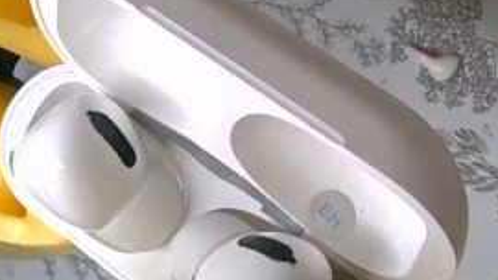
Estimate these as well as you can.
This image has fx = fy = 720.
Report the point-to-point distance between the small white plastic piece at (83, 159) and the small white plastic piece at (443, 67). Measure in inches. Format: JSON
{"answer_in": 12.6}

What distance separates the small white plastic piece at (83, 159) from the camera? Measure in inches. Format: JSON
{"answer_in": 3.4}

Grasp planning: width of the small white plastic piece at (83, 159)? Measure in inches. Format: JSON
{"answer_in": 0.6}

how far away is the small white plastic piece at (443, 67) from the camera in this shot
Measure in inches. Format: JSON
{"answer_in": 15.2}

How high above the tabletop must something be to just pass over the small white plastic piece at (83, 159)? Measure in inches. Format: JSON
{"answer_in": 11.8}

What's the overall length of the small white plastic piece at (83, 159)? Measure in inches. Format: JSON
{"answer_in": 0.9}

